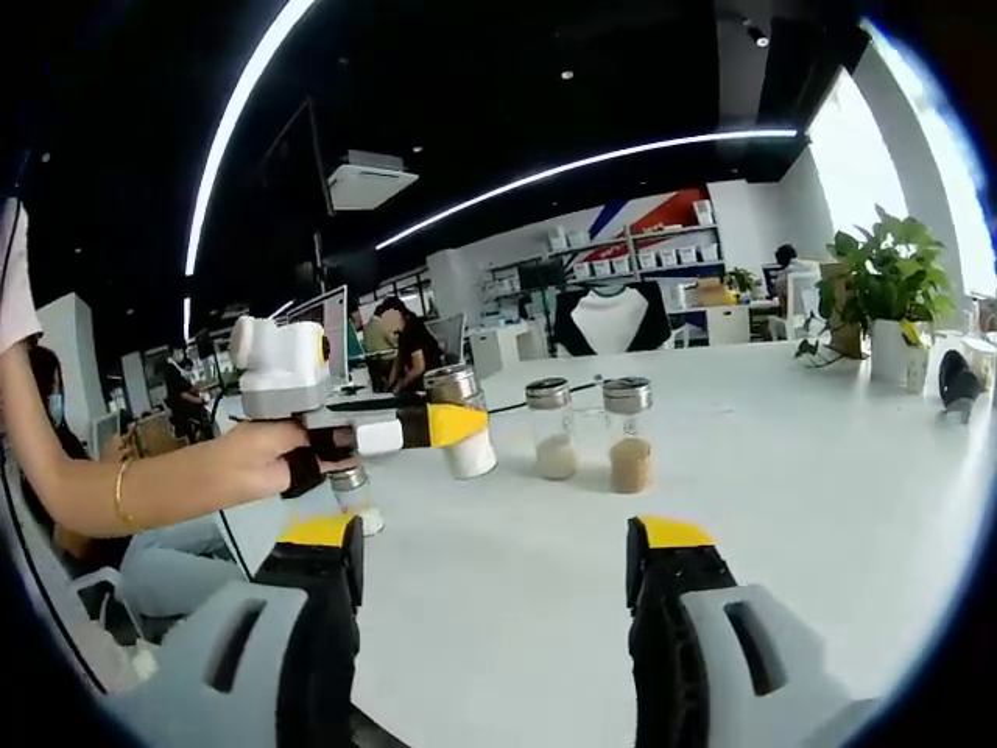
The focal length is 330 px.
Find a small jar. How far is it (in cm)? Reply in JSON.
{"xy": [549, 396], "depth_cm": 37.7}
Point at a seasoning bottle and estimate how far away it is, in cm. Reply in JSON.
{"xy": [452, 385], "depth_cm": 24.5}
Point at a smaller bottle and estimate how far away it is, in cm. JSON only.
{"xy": [351, 483], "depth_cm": 31.5}
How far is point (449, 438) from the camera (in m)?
0.223
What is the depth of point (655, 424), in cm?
48.3
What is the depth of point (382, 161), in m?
2.501
